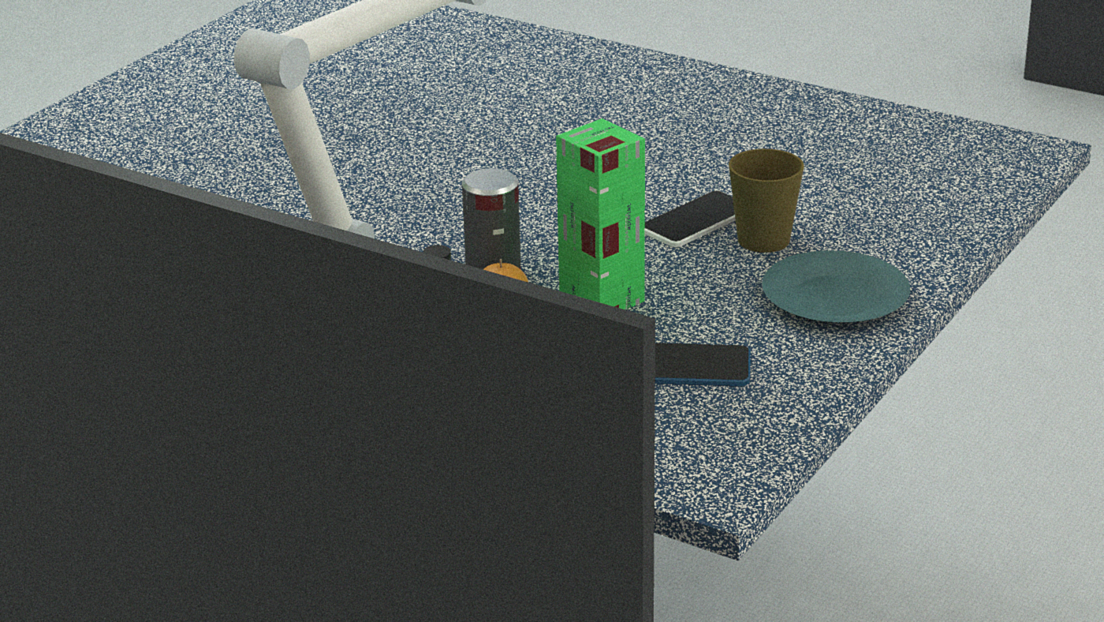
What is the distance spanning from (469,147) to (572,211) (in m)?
0.471

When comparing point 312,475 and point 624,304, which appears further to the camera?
point 624,304

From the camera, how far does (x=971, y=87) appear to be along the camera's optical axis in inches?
186.14

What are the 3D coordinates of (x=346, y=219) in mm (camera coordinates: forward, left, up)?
(2343, 227, 101)

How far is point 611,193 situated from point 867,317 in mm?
321

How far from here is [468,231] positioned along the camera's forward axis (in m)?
2.479

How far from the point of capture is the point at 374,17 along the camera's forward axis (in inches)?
90.62

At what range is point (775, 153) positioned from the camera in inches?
101.07

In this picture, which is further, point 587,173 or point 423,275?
point 587,173

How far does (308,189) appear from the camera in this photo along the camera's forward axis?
2.294 metres

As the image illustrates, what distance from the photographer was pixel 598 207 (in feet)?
7.705

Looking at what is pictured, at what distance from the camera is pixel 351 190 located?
2.723 meters

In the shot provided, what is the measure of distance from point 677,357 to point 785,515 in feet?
3.443

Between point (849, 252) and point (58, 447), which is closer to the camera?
point (58, 447)

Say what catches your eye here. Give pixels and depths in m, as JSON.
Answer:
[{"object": "can", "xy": [491, 218], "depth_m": 2.456}, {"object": "plate", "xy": [836, 286], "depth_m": 2.473}]

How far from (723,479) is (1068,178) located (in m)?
0.850

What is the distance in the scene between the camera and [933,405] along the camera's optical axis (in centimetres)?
359.1

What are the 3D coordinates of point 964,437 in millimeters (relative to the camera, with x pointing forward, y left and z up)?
(3503, -681, -209)
